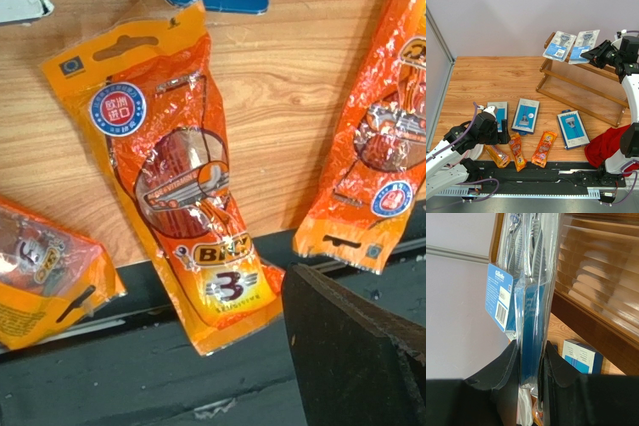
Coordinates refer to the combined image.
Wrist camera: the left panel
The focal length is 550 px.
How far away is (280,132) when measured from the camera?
308mm

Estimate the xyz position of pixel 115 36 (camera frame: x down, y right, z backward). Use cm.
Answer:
(-7.3, -4.1, -22.4)

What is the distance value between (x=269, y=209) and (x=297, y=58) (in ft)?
0.274

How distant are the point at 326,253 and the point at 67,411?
0.578 ft

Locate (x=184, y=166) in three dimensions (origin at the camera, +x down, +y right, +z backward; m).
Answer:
(-0.021, -0.014, -0.253)

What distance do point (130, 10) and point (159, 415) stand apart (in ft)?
0.741

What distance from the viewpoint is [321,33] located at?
0.301m

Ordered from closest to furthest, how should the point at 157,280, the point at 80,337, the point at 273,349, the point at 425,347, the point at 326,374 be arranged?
the point at 425,347
the point at 326,374
the point at 80,337
the point at 157,280
the point at 273,349

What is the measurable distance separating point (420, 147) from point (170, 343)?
177 millimetres

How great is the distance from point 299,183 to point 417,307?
139mm

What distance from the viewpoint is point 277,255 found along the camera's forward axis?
0.343 m

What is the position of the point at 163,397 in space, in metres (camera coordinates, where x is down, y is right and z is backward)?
(0.108, -0.030, -0.323)

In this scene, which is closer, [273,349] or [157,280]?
[157,280]

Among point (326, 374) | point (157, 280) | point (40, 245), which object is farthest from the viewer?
point (157, 280)

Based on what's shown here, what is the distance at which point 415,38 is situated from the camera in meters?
0.303

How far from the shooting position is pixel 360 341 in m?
0.103

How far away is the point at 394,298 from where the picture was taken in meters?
0.384

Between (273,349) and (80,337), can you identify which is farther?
(273,349)

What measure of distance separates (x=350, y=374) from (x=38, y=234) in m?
0.176

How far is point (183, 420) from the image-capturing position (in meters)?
0.332

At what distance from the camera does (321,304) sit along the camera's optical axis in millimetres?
123

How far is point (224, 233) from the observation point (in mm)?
264

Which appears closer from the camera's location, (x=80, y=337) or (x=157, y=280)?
(x=80, y=337)
